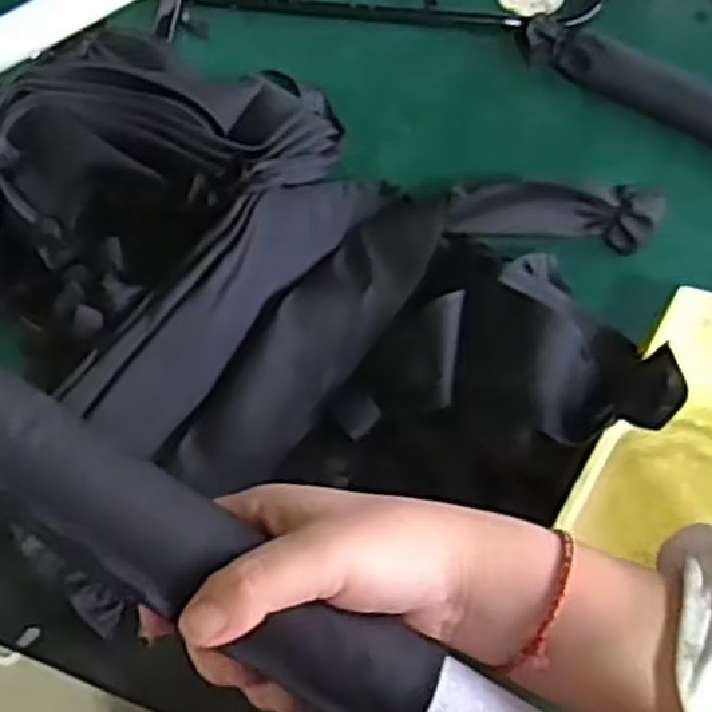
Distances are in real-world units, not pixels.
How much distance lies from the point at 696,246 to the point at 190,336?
0.447m

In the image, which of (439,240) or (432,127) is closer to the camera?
(439,240)

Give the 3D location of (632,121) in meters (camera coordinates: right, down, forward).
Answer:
(0.247, -0.214, 0.914)

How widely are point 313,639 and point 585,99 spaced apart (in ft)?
2.286

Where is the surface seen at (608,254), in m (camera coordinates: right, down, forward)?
(0.213, -0.088, 0.867)

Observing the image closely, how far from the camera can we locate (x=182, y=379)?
0.741 meters

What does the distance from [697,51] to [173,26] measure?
0.510m

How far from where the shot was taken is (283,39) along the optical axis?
3.128ft

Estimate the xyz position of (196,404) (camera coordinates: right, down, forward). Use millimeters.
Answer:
(-126, 37, 752)

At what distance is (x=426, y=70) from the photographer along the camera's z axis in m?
0.951

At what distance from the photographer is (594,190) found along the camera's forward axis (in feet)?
2.685

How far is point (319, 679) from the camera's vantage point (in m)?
0.348

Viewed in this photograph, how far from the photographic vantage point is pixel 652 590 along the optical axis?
37.8 cm

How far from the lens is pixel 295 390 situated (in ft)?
2.477

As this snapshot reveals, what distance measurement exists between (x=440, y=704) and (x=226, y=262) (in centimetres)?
46.3

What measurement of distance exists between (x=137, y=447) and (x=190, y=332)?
0.317 ft

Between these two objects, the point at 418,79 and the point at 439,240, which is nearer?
the point at 439,240

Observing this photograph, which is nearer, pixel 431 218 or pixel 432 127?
pixel 431 218

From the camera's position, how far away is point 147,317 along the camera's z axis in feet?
2.391

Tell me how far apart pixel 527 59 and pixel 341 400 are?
40.5cm

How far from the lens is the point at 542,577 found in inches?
14.71
